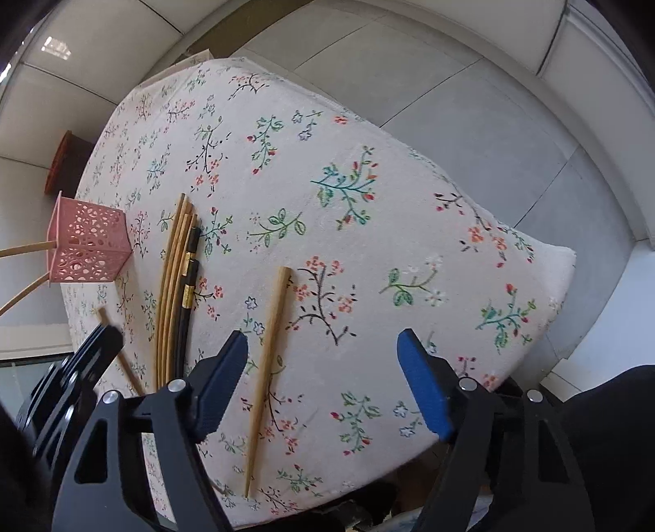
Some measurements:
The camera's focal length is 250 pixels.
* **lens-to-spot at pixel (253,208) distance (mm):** 175
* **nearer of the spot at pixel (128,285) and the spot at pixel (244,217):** spot at pixel (244,217)
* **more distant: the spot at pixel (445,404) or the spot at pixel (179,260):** spot at pixel (179,260)
